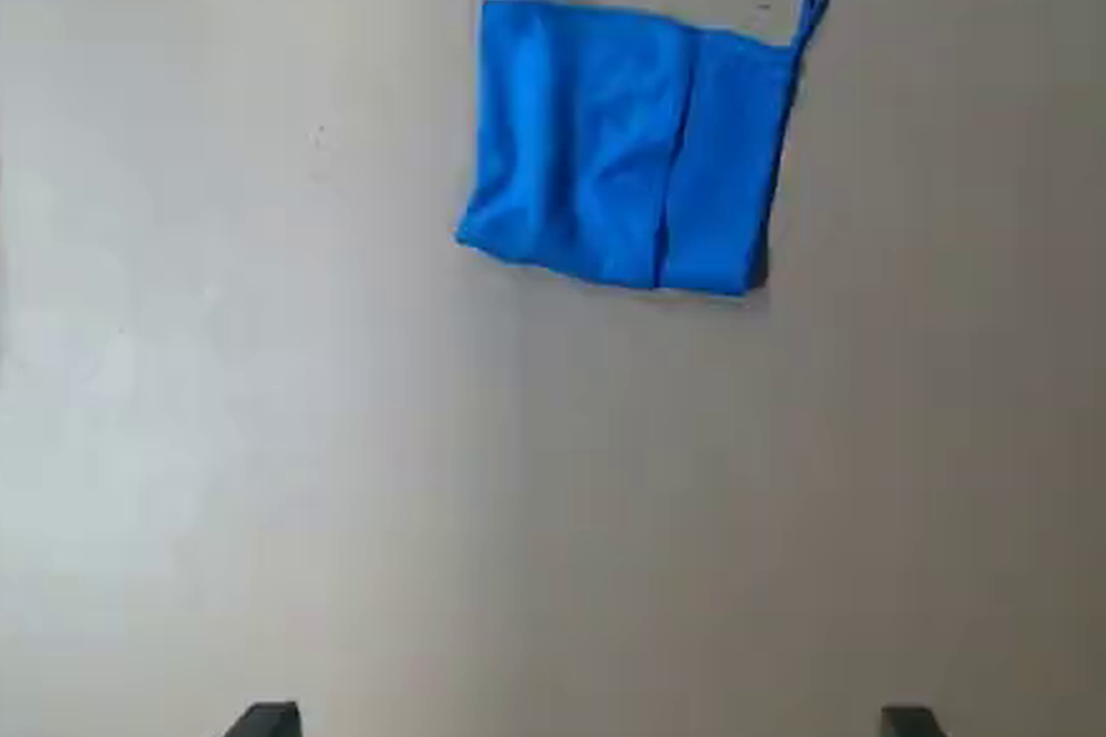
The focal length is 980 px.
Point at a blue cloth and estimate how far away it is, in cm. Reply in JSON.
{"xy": [630, 147], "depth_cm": 54.9}
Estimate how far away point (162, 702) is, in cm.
62.8
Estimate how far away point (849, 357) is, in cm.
57.5
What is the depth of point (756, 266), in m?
0.57
